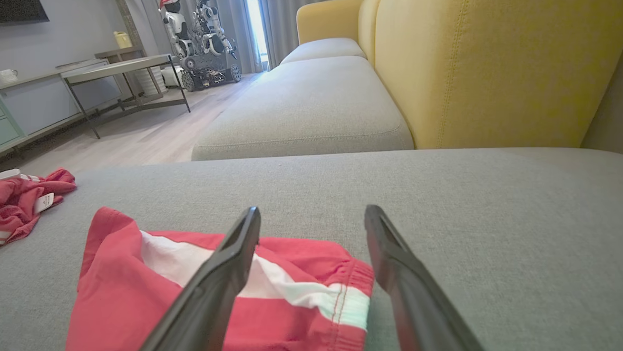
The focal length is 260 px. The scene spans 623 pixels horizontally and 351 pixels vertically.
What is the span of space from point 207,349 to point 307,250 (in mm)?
142

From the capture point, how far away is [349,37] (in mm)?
2622

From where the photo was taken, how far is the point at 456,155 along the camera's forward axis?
1.272ft

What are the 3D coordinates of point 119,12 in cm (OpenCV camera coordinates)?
(-219.7, -186.7, 296.9)

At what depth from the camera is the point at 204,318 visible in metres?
0.063

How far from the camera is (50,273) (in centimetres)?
25.7

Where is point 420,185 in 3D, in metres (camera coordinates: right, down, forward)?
(0.132, 0.012, 0.313)

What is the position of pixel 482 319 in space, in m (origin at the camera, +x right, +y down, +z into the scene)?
(0.119, 0.100, 0.172)

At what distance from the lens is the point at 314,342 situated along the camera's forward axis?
0.131 metres

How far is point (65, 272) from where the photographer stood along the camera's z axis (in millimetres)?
256

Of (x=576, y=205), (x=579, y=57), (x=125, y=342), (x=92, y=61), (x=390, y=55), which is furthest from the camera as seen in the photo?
(x=92, y=61)

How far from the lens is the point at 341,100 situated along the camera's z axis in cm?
74.2

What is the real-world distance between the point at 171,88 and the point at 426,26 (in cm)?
369.0

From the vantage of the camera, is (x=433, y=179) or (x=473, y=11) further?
(x=473, y=11)

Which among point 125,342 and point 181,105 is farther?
point 181,105

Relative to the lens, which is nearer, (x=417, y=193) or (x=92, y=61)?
(x=417, y=193)

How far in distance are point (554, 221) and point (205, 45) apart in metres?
3.719

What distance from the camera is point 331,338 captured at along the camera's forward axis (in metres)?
0.125

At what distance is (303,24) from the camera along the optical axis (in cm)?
268.7

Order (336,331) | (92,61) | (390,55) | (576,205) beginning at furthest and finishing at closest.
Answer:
(92,61), (390,55), (576,205), (336,331)

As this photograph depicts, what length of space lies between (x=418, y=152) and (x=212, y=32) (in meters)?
3.497

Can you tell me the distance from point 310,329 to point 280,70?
51.76 inches

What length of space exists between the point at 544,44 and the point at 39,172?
2408 millimetres
